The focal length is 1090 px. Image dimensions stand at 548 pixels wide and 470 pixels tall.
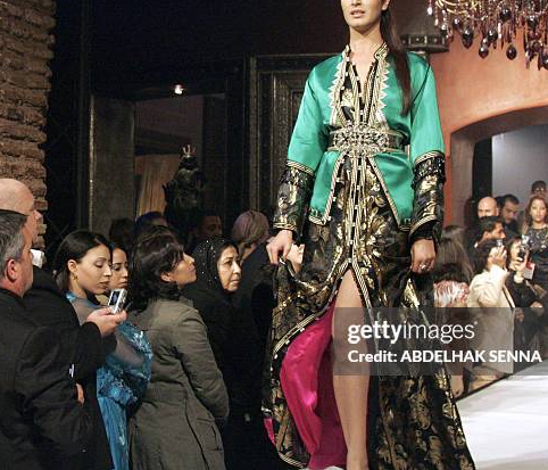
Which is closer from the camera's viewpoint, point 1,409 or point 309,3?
point 1,409

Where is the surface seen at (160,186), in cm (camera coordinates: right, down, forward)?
(-145, -62, 1399)

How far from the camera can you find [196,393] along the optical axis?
3.31 meters

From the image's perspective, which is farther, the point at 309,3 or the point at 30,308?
the point at 309,3

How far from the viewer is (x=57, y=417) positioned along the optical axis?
6.80 feet

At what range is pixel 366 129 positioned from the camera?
284cm

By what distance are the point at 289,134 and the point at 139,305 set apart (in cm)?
439

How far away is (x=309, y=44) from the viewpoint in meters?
8.06

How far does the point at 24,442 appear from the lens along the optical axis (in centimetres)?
212

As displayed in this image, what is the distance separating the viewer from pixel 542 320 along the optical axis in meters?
7.54

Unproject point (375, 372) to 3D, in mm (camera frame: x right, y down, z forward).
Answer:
(266, 360, 2862)

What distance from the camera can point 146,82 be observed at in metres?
8.22

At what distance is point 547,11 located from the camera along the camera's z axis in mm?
8163

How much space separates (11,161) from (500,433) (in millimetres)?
2662

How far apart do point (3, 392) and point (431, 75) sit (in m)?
1.43

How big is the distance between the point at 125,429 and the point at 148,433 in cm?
22

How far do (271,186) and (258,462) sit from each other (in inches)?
151

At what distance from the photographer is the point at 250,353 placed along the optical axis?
397 cm

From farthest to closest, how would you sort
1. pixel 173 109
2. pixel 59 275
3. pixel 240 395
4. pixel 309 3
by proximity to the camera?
pixel 173 109, pixel 309 3, pixel 240 395, pixel 59 275

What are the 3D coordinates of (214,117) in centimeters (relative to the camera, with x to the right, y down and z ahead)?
(-75, -148, 1380)

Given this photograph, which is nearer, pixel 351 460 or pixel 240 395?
pixel 351 460

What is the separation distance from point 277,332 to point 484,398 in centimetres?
241

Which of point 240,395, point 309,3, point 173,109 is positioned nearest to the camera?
point 240,395
